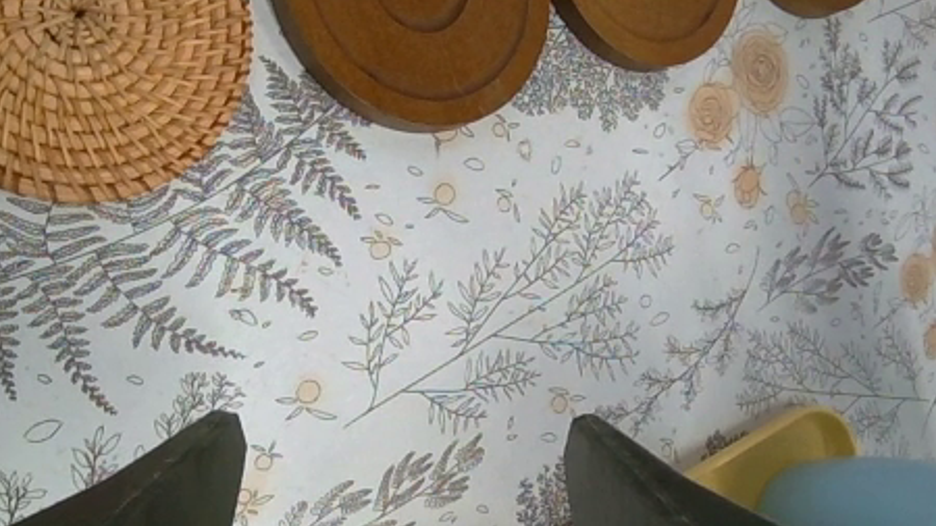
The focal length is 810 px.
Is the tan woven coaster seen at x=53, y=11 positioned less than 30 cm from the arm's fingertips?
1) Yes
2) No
1) Yes
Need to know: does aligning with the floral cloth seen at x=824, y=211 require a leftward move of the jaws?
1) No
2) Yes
1) No
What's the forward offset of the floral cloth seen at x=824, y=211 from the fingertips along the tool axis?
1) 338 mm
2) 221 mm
2) 221 mm
